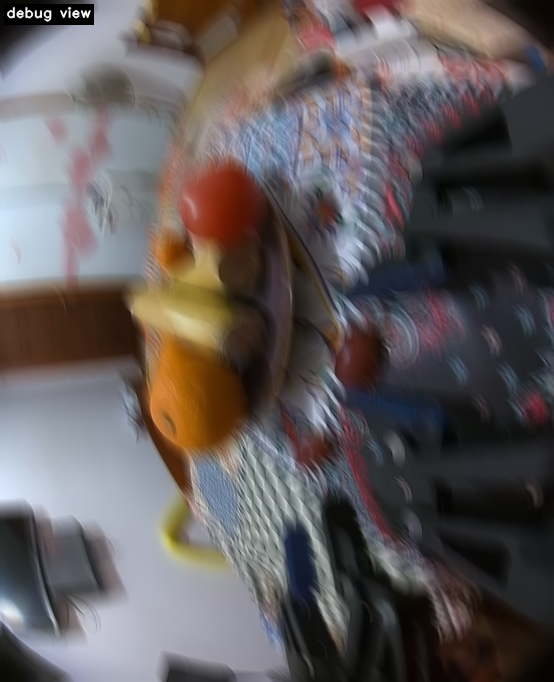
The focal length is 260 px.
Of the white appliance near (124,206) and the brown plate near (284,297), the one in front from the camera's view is the brown plate.
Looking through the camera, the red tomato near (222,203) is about 111 mm away.
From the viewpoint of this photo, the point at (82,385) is 2050 mm away.
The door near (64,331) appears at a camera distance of 1933 mm.
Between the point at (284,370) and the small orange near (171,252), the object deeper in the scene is the small orange near (171,252).
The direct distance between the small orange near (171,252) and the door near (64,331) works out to 2671 mm.
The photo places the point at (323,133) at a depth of 126 mm.
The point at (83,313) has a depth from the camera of 2027 mm.
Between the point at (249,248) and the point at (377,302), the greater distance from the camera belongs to the point at (249,248).
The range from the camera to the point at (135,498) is 1162 mm.
